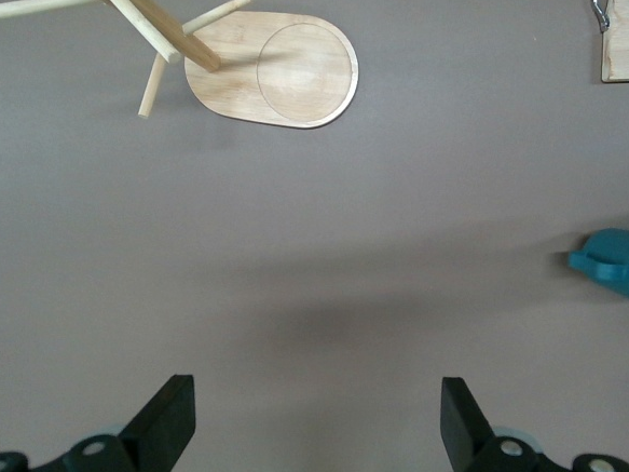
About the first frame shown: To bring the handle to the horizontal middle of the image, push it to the left.
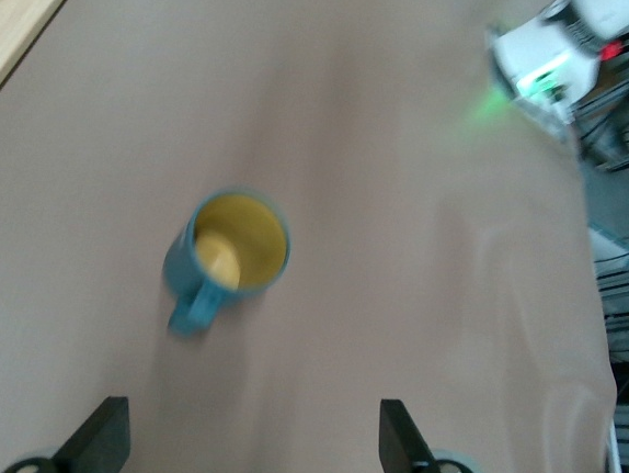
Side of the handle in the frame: left.
